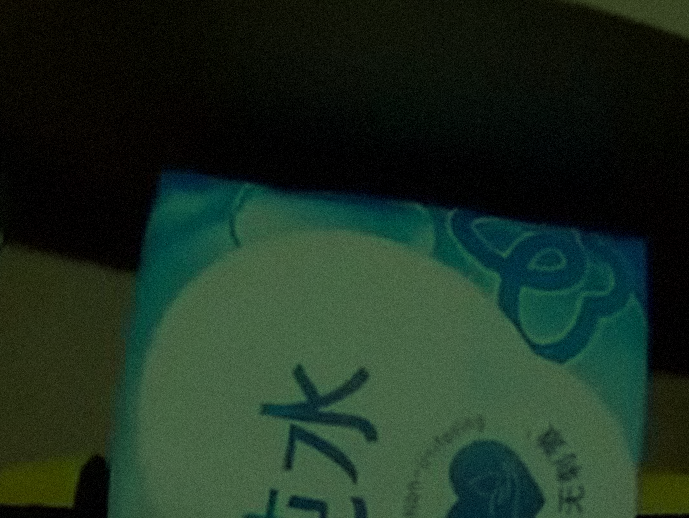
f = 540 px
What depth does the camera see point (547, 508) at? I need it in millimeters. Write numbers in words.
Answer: Sixty-nine millimetres
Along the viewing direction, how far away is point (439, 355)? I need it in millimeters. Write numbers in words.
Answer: Seventy-eight millimetres
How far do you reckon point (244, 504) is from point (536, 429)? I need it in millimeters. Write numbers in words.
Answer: Forty-three millimetres
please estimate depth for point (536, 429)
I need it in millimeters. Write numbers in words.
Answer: Seventy-four millimetres
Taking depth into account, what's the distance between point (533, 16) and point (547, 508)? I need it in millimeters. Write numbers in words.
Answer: Seventy millimetres
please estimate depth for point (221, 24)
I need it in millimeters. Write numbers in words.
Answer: Seventy-nine millimetres
